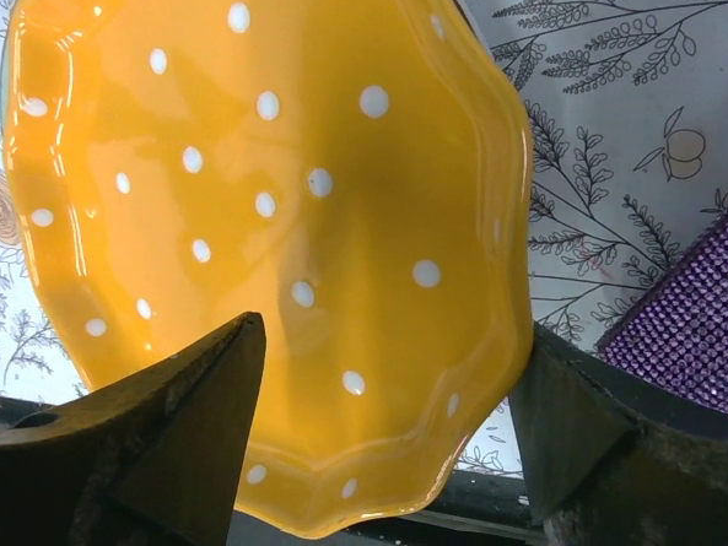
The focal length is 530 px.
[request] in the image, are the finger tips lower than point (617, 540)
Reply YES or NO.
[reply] NO
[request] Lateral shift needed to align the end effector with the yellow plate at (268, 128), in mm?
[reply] 33 mm to the left
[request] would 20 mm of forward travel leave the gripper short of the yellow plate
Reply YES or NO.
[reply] YES
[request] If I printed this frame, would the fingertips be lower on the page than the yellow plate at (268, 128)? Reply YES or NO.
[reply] YES
